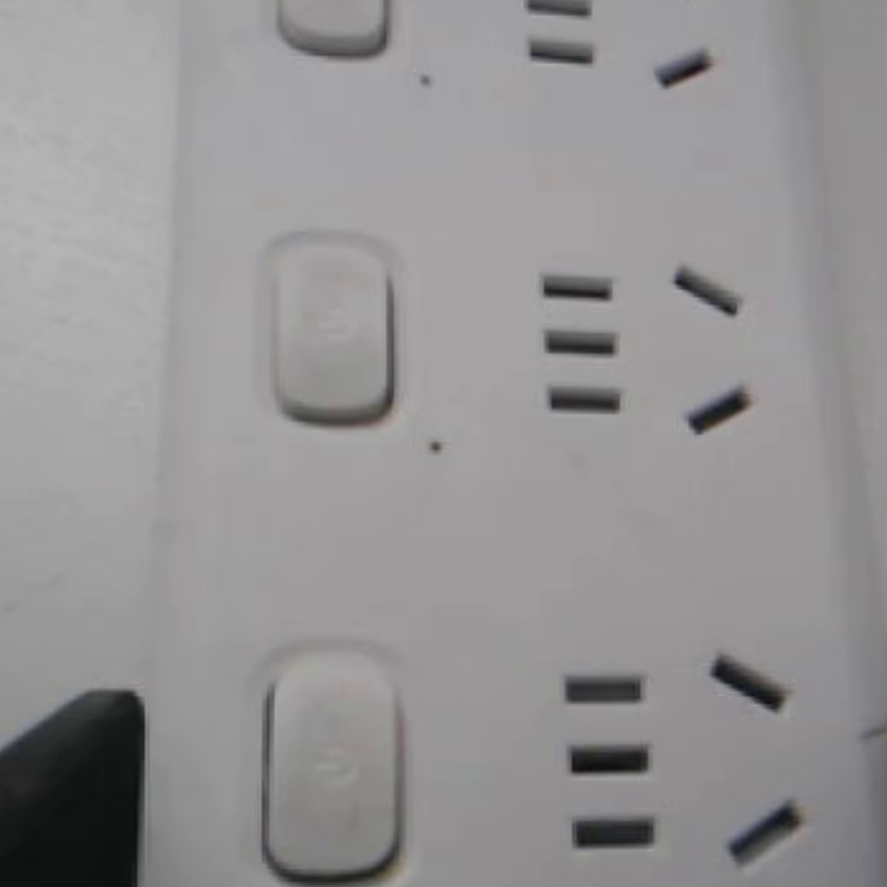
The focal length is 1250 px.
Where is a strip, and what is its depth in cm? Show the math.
Position in the image: (532, 458)
Endpoints: (158, 556), (870, 556)
Apparent size = 870 − 158 = 712 px
Real size ≈ 6.9 cm
Distance = focal length × real size ÷ apparent size = 1250 × 6.9 ÷ 712 = 12.1 cm
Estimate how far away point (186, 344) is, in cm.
12.0
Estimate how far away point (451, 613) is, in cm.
11.4
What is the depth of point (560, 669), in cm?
11.4
